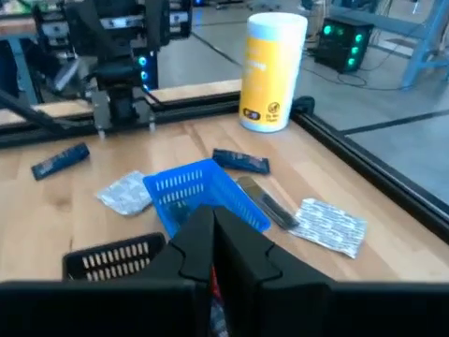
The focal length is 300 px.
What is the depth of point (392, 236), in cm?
41.2
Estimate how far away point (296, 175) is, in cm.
52.1
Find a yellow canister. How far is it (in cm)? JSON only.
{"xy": [271, 69], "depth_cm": 55.8}
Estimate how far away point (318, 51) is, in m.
3.483
